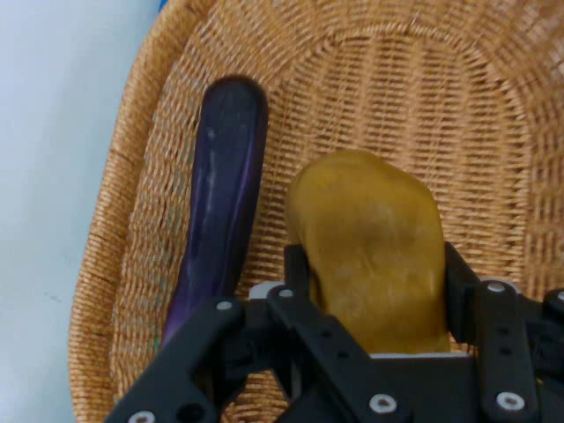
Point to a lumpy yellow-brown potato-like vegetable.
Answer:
[371, 247]

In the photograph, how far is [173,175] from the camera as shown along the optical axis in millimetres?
296

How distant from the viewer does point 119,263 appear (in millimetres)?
287

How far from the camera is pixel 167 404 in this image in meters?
0.102

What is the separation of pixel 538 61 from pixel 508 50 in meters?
0.016

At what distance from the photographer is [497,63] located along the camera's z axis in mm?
292

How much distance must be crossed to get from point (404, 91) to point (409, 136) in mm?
26

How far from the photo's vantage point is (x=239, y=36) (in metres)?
0.303

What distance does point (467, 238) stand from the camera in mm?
279

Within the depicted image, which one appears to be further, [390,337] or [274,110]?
[274,110]

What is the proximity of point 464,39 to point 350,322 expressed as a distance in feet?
0.665

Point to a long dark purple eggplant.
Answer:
(217,204)

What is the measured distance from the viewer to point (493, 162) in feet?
0.931

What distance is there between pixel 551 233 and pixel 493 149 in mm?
52

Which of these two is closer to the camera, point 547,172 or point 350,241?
point 350,241

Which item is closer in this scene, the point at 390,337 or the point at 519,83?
the point at 390,337

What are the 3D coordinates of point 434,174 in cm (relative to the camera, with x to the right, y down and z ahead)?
(8.2, -1.9, 28.8)

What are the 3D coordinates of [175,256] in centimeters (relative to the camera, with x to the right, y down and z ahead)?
(-5.9, 2.5, 29.4)

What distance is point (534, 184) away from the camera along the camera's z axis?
0.906 ft
